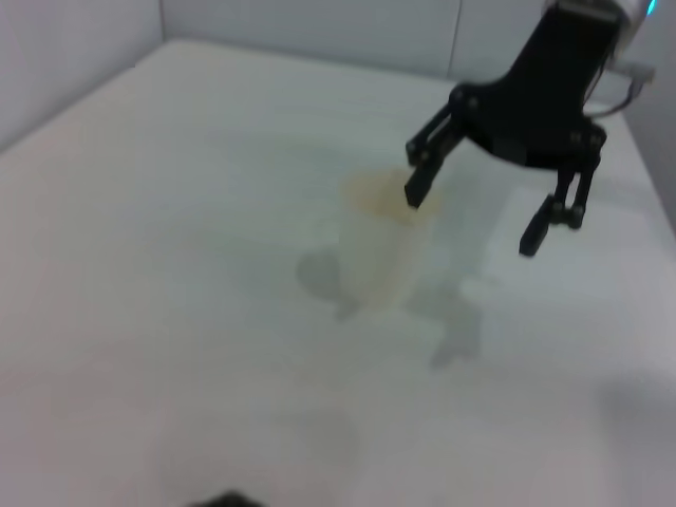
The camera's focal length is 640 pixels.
Question: What's the straight distance from the point at 577,355 over to the point at 453,475?
a. 30 cm b. 14 cm
Answer: b

Question: Please report how much more distance separates the camera from the point at 370,48 than from the point at 199,396.
a. 66 cm b. 46 cm c. 22 cm d. 32 cm
Answer: b

Question: Please tell me the depth of the point at 577,355 as seen from the camera.
a. 84 cm b. 43 cm
Answer: b

Question: Hey, which is nearer the camera, the point at 453,475 or the point at 398,289?
a. the point at 398,289 b. the point at 453,475
Answer: b

Question: How far into the scene is the point at 193,434, counting from the camera?
a. 20 cm b. 35 cm
Answer: b

Question: distance from camera to the point at 485,127?
a. 35 cm b. 71 cm
Answer: a

Question: What is the distance between the point at 193,434 and the point at 398,289, measured point to point?
a. 9 cm b. 17 cm
Answer: b

